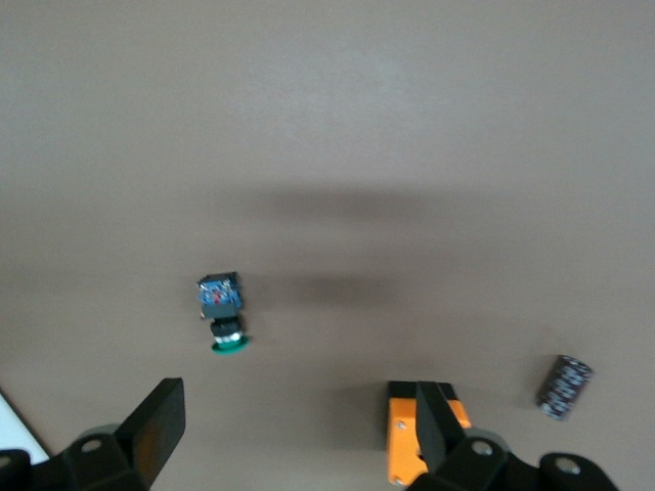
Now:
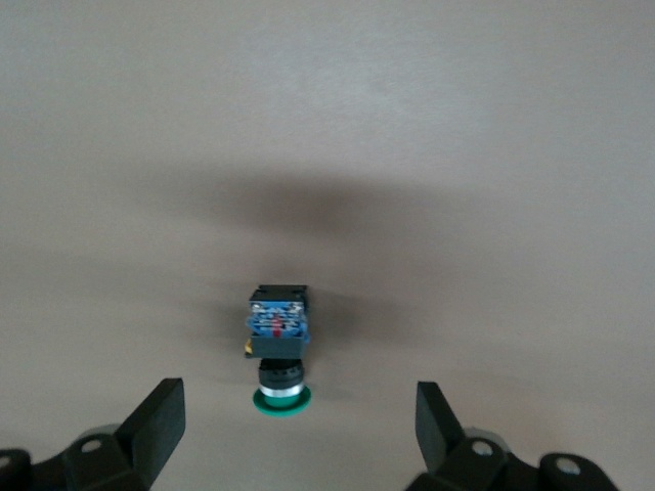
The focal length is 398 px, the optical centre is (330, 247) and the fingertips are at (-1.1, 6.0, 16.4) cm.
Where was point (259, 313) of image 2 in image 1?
[204, 290]
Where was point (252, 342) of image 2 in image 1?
[202, 309]
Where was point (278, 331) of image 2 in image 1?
[217, 300]
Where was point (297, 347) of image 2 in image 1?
[230, 309]
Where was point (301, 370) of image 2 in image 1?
[238, 324]
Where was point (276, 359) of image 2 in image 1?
[220, 318]
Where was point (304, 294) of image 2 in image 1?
[236, 277]
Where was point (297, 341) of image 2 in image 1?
[229, 305]
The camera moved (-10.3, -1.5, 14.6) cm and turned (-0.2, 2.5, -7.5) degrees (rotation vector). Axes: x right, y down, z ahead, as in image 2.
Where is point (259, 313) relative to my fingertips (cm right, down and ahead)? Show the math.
In image 1: (204, 290)
Lens distortion: small
Corrected for the turn = (204, 290) rotated by (0.2, -2.5, 7.5) degrees = (180, 271)
Shift in x = 180 - 259 = -79 px
Pixels from centre = 180 - 330 = -150 px
Depth = (focal length * move right - pixels from centre * move ahead) / shift = (398 * (-10.3) - (-150) * 14.6) / (-79) = (-4099.4 - (-2190)) / (-79) = -1909.4 / (-79) = 24.2 cm
Right of the camera = (x - centre x) * depth / focal length = (259 - 330) * 24.2 / 398 = -4.3 cm
Down from the camera = (y - centre y) * depth / focal length = (313 - 247) * 24.2 / 398 = 4.0 cm
Offset = (right, down, depth) - fingertips = (-4.3, 4.0, 24.2) - (-1.1, 6.0, 16.4) = (-3.2, -2.0, 7.8) cm
Would closing now pinch that exact spot? no
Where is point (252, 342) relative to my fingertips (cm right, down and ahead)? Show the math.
In image 1: (202, 309)
Lens distortion: small
Corrected for the turn = (202, 309) rotated by (0.2, -2.5, 7.5) degrees = (176, 290)
Shift in x = 176 - 252 = -76 px
Pixels from centre = 176 - 330 = -154 px
Depth = (focal length * move right - pixels from centre * move ahead) / shift = (398 * (-10.3) - (-154) * 14.6) / (-76) = (-4099.4 - (-2248.4)) / (-76) = -1851 / (-76) = 24.4 cm
Right of the camera = (x - centre x) * depth / focal length = (252 - 330) * 24.4 / 398 = -4.8 cm
Down from the camera = (y - centre y) * depth / focal length = (342 - 247) * 24.4 / 398 = 5.8 cm
Offset = (right, down, depth) - fingertips = (-4.8, 5.8, 24.4) - (-1.1, 6.0, 16.4) = (-3.7, -0.2, 8.0) cm
Would closing now pinch that exact spot? no
